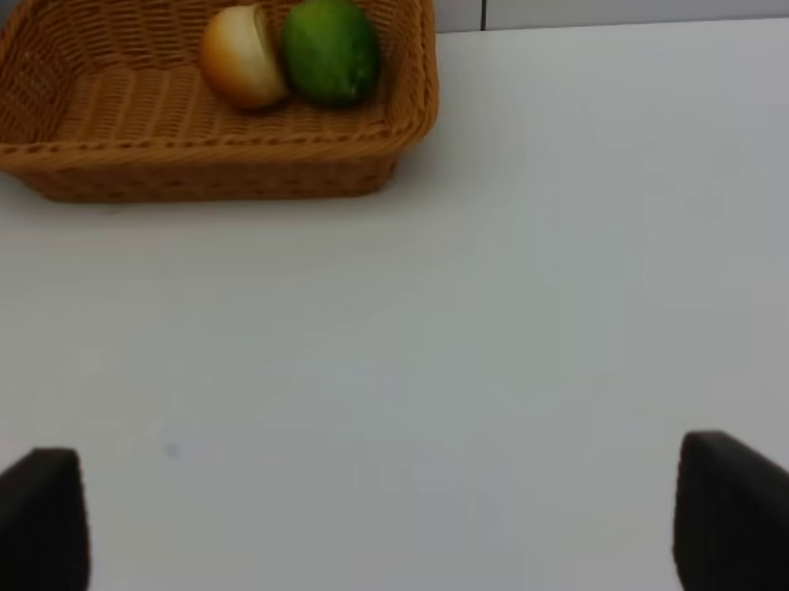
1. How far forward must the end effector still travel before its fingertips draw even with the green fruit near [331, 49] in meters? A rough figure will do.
0.43
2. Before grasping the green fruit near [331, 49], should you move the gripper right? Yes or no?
No.
